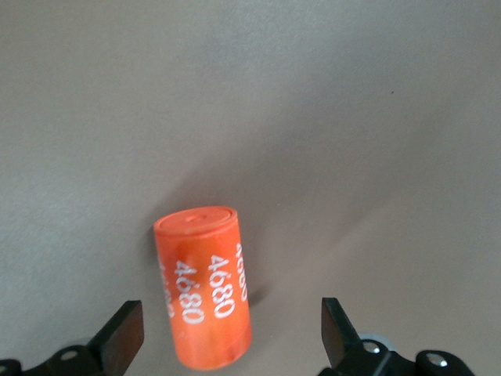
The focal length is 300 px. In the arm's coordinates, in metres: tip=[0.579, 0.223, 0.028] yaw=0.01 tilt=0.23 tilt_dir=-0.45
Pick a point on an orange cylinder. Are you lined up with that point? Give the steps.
Orange cylinder: pixel (206, 286)
Going straight down, the gripper lands at: (233, 306)
Error right in the image ≈ -0.014 m
Error up in the image ≈ 0.015 m
Image right, in the arm's axes = (cos(yaw), sin(yaw)) = (cos(0.01), sin(0.01)) = (1.000, 0.010)
Image up, in the arm's axes = (-sin(yaw), cos(yaw)) = (-0.010, 1.000)
Move = error right × image right + error up × image up = -0.014 × (1.000, 0.010) + 0.015 × (-0.010, 1.000) = (-0.014, 0.015) m
New position = tip + move = (0.579, 0.223) + (-0.014, 0.015) = (0.565, 0.238) m
Distance to move = √((-0.014)² + 0.015²) = 0.021 m
Lined up (within 0.02 m)? 0.021 ≥ 0.02, so no
